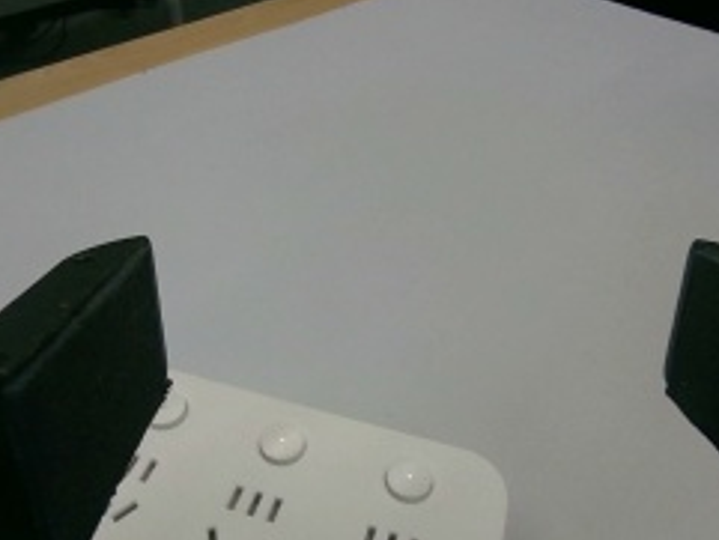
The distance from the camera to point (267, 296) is 0.305 m.
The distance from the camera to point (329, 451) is 0.204 m.
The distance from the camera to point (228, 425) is 0.211 m.
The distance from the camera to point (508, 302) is 0.306 m.
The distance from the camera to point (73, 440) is 0.076 m.
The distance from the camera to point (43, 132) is 0.425 m.
